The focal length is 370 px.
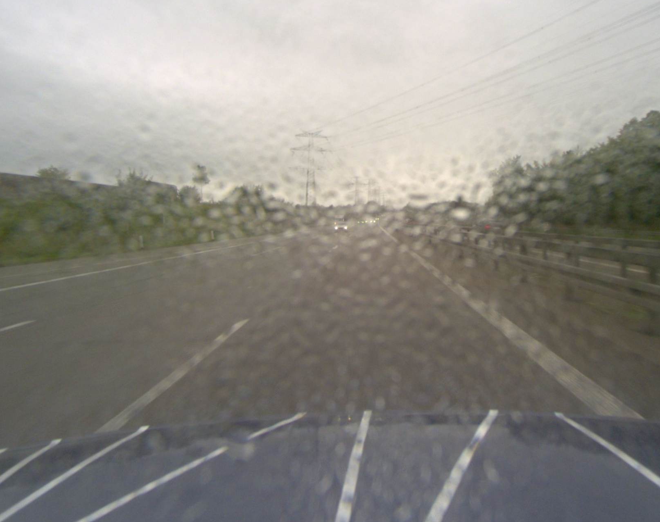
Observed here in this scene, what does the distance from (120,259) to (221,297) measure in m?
14.4

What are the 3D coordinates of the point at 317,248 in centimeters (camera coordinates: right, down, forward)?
(-58, -80, 2262)

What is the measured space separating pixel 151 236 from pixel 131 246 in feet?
11.8

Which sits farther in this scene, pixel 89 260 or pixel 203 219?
pixel 203 219

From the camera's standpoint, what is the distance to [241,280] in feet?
36.9

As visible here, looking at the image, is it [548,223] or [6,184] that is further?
[548,223]

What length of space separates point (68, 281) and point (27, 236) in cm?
1668

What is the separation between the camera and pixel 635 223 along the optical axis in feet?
132

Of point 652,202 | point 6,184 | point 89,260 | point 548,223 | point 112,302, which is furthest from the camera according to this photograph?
point 548,223

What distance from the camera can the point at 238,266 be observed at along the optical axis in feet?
49.5

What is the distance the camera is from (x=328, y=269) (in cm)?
1305

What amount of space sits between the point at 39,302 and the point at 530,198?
2655 inches

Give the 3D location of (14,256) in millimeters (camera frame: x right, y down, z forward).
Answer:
(-17670, -426, 23284)

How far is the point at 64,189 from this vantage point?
33238 millimetres

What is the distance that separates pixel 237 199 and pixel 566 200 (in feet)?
202

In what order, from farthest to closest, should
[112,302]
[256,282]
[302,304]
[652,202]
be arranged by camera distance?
[652,202]
[256,282]
[112,302]
[302,304]

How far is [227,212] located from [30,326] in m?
49.5

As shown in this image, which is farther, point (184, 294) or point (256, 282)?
point (256, 282)

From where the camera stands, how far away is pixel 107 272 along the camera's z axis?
598 inches

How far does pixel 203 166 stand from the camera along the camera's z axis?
2217 inches

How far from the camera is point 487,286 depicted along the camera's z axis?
8.70 m

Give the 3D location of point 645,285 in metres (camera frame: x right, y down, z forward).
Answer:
(7.72, 0.61, 8.41)

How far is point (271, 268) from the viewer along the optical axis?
1399 cm
